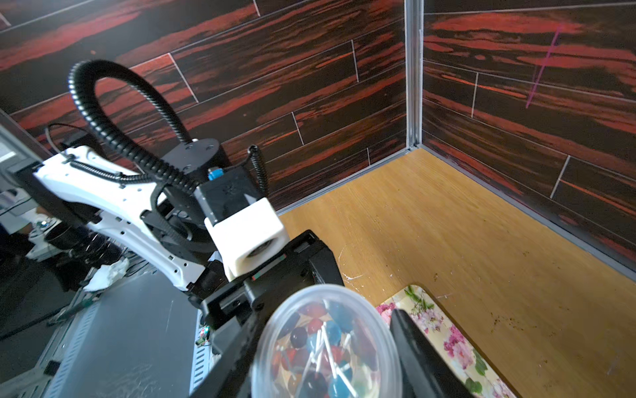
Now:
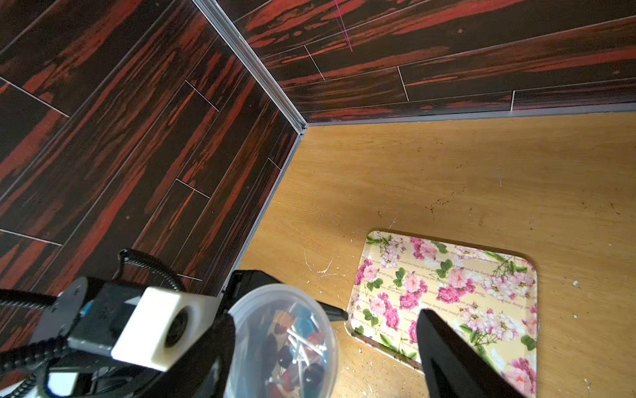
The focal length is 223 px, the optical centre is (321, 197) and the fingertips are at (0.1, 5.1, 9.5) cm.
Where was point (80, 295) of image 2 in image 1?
[209, 153]
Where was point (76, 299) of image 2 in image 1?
[205, 153]
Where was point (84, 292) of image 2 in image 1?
[213, 153]
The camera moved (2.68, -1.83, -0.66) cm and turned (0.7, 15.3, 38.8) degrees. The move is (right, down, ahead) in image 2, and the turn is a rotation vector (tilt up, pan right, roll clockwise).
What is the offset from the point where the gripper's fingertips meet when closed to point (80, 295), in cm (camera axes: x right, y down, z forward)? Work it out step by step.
Match in image 1: (209, 153)
Lens distortion: small, but non-square pixels can throw off triangulation
Depth by eye ≈ 17.0 cm
Right of the camera ≈ -18.5 cm
Down from the camera ≈ 7.0 cm
Offset = (right, down, depth) - fingertips = (-18.5, 7.0, 17.0) - (0.1, 5.1, 9.5) = (-18.6, 1.9, 7.5) cm
Would closing now pinch that exact spot? no
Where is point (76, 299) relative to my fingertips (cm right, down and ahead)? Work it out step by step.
Match in image 1: (205, 153)
Lens distortion: small, but non-square pixels can throw off triangulation
Depth by eye ≈ 16.8 cm
Right of the camera ≈ -18.7 cm
Down from the camera ≈ 7.2 cm
Offset = (right, down, depth) - fingertips = (-18.7, 7.2, 16.8) - (0.1, 5.1, 9.5) = (-18.8, 2.1, 7.3) cm
Would closing now pinch that exact spot? no
